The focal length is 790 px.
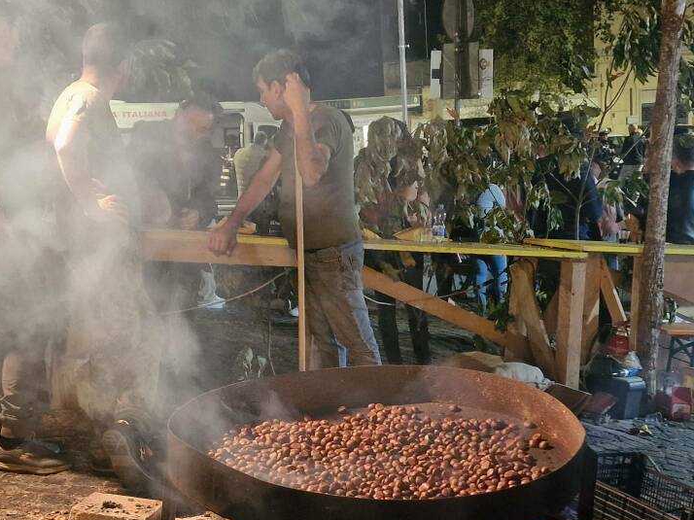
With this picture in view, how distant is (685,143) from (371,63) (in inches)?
122

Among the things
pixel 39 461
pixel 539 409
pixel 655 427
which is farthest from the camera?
pixel 655 427

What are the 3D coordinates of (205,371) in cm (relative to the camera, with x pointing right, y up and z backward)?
(-129, -102, -710)

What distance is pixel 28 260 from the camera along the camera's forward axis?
5392 mm

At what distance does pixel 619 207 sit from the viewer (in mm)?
9224

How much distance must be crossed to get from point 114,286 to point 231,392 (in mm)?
2007

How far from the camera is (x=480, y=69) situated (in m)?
7.78

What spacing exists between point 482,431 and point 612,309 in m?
3.84

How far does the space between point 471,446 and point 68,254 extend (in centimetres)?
321

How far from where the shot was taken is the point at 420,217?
25.9ft

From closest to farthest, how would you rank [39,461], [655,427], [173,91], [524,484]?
[524,484], [39,461], [655,427], [173,91]

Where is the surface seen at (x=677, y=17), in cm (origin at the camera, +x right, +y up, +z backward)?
(275, 201, -666)

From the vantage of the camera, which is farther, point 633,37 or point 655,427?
point 633,37

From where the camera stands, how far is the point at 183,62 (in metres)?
7.06

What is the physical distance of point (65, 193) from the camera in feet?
16.9

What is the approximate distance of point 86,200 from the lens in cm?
499

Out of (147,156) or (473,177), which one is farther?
(473,177)

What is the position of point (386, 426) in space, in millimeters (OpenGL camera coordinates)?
(184, -778, -3648)

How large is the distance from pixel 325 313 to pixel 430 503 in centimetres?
296

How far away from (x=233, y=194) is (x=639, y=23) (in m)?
5.08

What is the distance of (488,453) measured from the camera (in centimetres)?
329

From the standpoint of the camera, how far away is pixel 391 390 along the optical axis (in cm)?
408

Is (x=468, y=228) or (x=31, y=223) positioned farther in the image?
(x=468, y=228)
